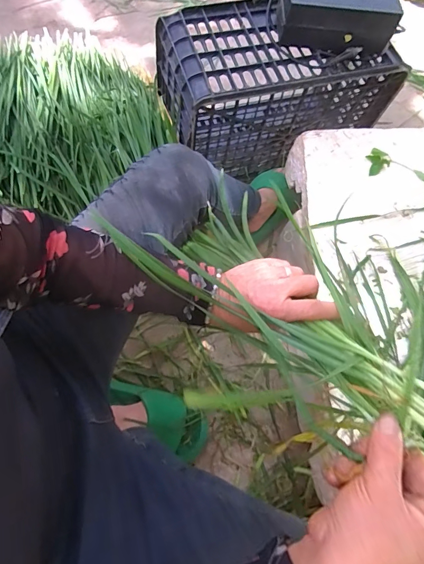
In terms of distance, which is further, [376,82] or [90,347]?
[376,82]

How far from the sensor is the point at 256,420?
784 mm

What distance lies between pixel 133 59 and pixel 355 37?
70.1 centimetres

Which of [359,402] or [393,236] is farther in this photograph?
[393,236]

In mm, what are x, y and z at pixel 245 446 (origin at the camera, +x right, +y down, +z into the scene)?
(60, 299, 764)

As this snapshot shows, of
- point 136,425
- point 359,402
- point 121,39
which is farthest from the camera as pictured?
point 121,39

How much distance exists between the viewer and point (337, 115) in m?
0.784

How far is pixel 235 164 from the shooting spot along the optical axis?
85.7cm

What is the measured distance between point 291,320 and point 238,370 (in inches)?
17.19

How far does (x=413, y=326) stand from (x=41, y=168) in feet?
2.491

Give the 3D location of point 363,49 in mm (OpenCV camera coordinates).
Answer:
(293, -456, 651)

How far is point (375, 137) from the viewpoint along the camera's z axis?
69.5 centimetres

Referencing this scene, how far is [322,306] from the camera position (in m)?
0.387

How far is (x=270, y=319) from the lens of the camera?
0.387 metres

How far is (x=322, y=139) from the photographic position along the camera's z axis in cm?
69.0

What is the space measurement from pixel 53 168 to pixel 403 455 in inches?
29.48

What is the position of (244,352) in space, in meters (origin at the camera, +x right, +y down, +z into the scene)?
(0.066, 0.136, 0.813)

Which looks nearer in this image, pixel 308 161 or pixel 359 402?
pixel 359 402

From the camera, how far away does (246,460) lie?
0.761m

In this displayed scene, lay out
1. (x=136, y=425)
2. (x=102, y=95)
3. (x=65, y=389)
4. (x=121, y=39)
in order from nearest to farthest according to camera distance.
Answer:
(x=65, y=389) < (x=136, y=425) < (x=102, y=95) < (x=121, y=39)

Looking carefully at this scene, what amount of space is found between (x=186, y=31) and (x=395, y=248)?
0.581 meters

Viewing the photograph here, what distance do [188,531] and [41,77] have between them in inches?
34.27

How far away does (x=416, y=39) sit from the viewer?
1.153 metres
